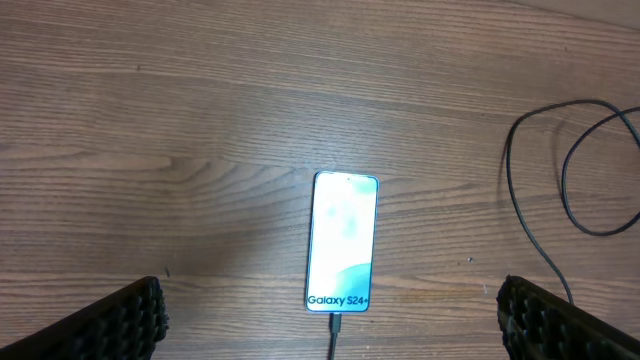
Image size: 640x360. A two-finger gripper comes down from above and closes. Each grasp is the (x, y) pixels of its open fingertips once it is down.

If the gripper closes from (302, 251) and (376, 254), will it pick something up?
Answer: Yes

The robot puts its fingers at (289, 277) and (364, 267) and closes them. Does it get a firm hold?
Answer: No

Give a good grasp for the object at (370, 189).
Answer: [[302, 250], [376, 253]]

